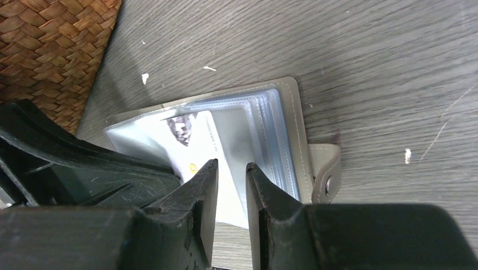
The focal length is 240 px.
[request] please estimate depth for the brown wicker divided basket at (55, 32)
Tell me briefly.
[reply] 15.5 cm.
[request] The brown wicker divided basket, left or right of the fingertips, and how much? Answer in a sentence.
[reply] That's 11.3 cm left.
